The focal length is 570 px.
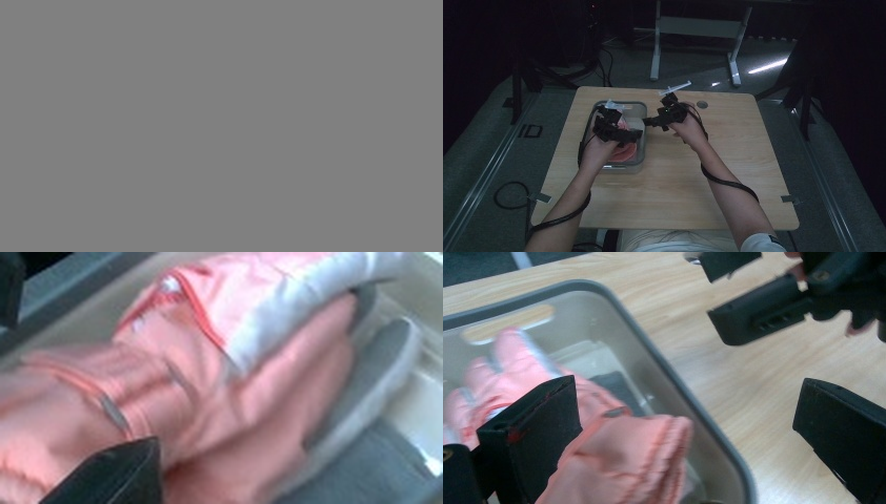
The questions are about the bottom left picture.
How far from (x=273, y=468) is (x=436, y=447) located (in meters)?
0.09

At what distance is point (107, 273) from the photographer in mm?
291

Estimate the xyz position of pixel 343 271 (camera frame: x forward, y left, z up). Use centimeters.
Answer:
(22.2, -4.8, 4.1)

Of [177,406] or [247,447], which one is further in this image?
[247,447]

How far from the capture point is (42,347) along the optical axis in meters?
0.29

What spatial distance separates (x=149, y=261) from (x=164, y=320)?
0.10 metres

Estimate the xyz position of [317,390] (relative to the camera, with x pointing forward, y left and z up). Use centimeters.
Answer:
(23.1, -4.0, -0.5)

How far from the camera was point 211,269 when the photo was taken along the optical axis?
0.23m

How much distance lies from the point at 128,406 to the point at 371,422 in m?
0.14

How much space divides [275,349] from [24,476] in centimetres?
10.3

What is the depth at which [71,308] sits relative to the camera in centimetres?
28.9

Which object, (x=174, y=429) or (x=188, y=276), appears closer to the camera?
(x=174, y=429)

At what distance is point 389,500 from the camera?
9.18 inches

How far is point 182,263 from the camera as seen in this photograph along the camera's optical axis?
12.02 inches

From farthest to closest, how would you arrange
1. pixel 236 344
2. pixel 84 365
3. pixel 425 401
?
pixel 425 401 → pixel 236 344 → pixel 84 365

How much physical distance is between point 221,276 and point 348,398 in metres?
0.08

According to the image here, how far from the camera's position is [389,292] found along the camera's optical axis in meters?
0.32

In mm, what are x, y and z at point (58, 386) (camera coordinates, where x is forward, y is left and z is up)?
(172, 46, -3)

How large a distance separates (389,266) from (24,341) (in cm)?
17.2

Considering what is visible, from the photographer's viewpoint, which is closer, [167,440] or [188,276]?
[167,440]

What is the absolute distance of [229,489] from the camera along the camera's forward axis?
8.48 inches

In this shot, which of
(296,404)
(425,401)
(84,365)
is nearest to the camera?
(84,365)

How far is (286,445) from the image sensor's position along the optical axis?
0.730 ft
